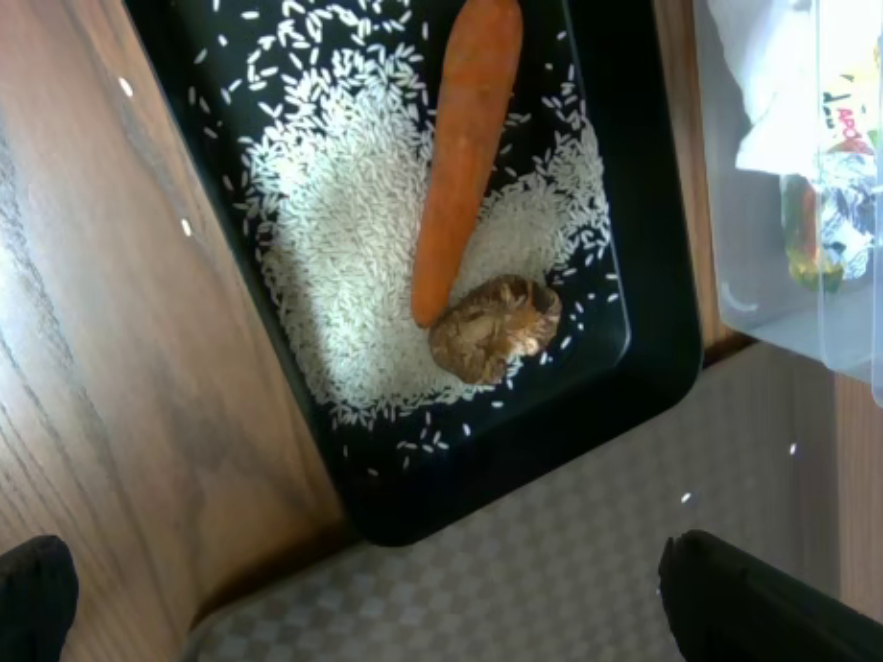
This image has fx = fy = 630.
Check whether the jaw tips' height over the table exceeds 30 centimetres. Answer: no
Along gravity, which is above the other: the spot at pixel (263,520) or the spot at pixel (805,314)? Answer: the spot at pixel (805,314)
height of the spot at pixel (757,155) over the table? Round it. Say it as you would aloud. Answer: two centimetres
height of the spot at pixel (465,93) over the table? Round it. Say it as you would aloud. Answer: three centimetres
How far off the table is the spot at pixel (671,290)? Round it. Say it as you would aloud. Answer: three centimetres
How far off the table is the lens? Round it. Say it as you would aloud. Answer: twenty-six centimetres
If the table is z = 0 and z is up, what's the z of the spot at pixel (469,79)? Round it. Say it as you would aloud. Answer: three centimetres
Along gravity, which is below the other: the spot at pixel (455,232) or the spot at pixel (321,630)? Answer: the spot at pixel (321,630)
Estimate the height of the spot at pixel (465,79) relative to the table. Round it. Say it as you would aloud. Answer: three centimetres
